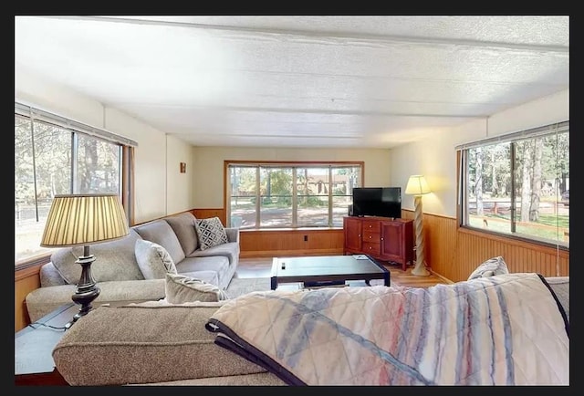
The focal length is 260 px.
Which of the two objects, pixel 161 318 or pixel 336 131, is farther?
pixel 336 131

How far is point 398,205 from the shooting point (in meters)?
4.40

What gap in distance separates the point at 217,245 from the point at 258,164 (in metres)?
2.06

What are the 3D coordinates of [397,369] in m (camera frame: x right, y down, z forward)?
(0.28, 0.47, 0.70)

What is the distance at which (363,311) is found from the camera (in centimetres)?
79

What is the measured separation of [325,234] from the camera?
5.09 m

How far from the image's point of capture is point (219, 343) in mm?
741

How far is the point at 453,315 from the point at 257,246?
4363mm

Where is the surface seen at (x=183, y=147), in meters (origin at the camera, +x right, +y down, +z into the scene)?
(-1.92, -0.90, 4.58)

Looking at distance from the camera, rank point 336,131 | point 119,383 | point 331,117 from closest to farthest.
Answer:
point 119,383, point 331,117, point 336,131

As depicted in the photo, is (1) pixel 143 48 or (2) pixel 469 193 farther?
(2) pixel 469 193

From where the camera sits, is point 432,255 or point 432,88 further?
point 432,255

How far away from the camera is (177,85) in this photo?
6.79ft

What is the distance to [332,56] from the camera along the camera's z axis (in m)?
1.61

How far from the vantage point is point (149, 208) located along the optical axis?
341 cm

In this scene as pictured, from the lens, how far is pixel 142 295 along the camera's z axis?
1688 mm

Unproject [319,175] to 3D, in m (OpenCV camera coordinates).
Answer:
(0.57, -0.46, 5.32)

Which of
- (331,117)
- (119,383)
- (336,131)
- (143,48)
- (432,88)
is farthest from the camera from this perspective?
(336,131)

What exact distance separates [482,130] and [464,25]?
2.28 metres

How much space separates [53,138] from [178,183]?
2.32 meters

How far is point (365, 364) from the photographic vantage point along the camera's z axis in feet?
2.31

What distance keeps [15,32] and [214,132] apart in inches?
99.1

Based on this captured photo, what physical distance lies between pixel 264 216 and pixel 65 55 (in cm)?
392
